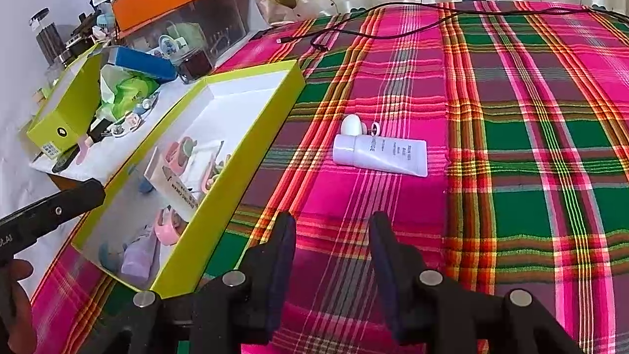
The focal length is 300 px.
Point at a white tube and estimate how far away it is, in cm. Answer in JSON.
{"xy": [365, 151], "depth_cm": 21.3}
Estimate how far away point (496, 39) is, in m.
0.339
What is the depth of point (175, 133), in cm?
34.1
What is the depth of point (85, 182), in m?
0.160
